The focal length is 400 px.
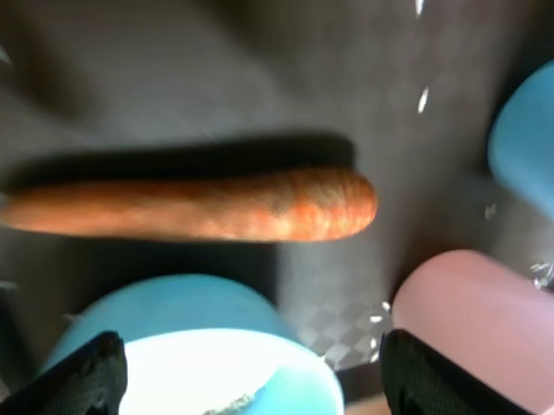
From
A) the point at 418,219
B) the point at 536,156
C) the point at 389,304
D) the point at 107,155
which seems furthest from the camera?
the point at 389,304

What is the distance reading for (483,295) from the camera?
0.17 meters

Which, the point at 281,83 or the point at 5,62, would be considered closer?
the point at 5,62

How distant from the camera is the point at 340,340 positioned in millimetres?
211

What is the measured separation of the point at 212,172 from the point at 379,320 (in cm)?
12.4

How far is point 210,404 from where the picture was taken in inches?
7.53

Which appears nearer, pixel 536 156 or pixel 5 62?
pixel 5 62

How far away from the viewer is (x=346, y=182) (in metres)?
0.14

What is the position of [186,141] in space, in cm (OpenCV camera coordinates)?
(-3.2, -2.3, 13.8)

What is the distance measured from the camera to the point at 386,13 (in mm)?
139

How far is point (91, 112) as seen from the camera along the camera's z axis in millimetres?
124

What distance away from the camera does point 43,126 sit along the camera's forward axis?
12.2 cm

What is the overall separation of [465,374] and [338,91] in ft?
0.34

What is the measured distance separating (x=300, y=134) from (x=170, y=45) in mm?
55

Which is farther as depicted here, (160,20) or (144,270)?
(144,270)

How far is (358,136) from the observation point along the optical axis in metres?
0.16

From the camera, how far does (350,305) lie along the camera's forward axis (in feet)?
0.66

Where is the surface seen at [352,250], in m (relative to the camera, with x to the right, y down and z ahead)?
(0.034, 0.020, 0.184)

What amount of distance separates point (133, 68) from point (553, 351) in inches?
6.42

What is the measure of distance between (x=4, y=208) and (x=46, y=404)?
83 millimetres

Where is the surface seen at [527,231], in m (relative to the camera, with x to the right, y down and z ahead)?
(0.128, 0.012, 0.214)

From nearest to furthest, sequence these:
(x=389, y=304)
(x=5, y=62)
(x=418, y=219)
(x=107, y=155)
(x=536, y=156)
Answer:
(x=5, y=62)
(x=107, y=155)
(x=536, y=156)
(x=418, y=219)
(x=389, y=304)
